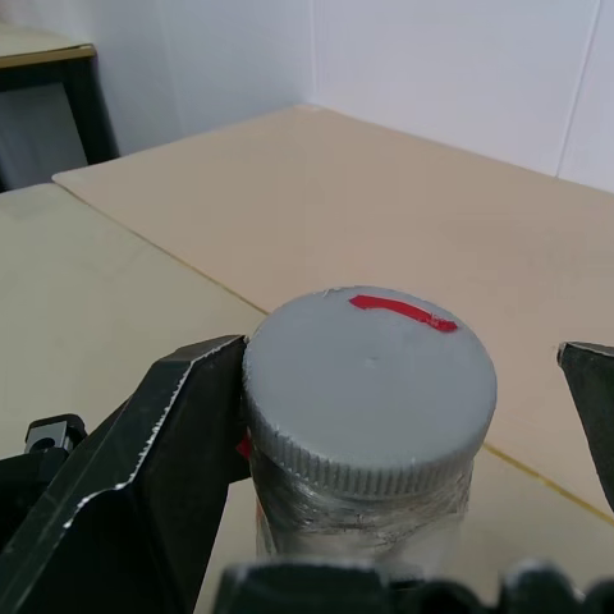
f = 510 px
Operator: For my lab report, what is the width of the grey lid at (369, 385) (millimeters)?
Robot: Close to 42mm.
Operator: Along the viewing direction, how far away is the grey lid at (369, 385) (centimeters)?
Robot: The camera is 8.0cm from the grey lid at (369, 385).
